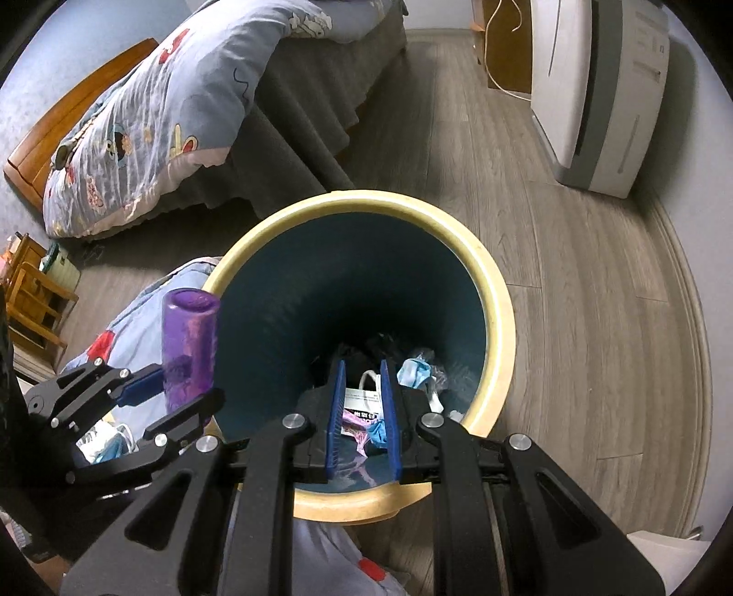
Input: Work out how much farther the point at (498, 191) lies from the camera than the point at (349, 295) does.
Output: Around 0.228m.
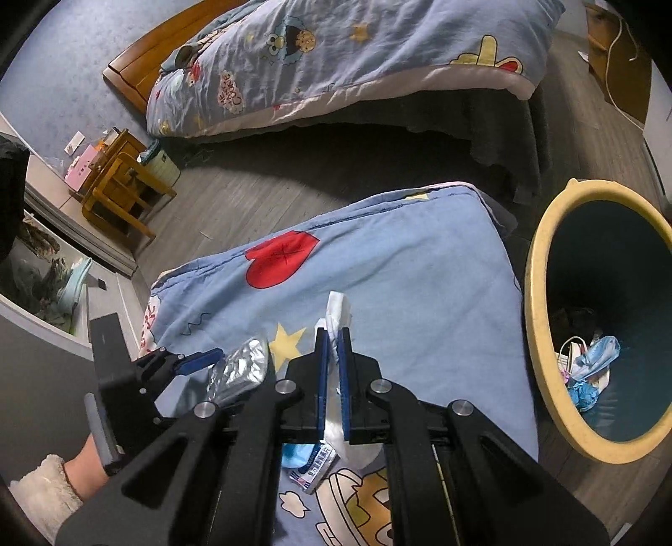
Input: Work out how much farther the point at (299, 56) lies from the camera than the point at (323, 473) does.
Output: Around 0.227m.
